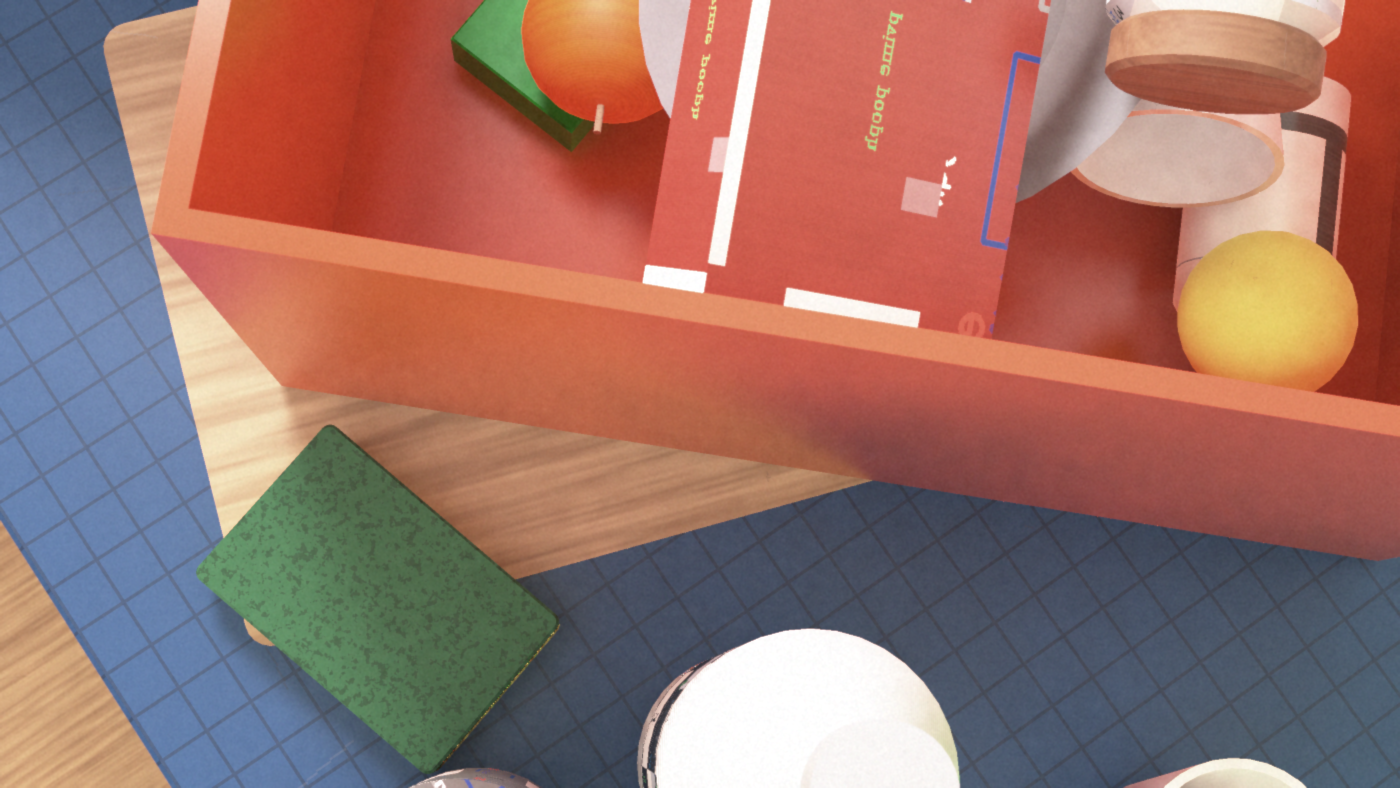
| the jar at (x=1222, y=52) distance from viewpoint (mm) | 518 |
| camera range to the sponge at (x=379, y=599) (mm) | 652 |
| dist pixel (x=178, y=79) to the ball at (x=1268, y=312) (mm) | 390 |
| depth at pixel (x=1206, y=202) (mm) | 670 |
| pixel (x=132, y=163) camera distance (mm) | 697 |
